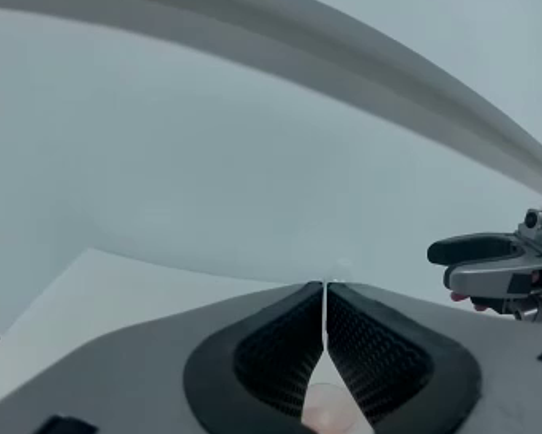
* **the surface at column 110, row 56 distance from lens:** 0.52 m
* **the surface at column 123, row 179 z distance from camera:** 0.63 m
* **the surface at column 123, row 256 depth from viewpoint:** 0.69 m
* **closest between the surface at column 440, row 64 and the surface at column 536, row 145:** the surface at column 440, row 64
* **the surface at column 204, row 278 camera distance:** 0.66 m
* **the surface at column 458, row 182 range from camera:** 0.74 m
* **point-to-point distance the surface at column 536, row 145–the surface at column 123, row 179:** 1.53 m
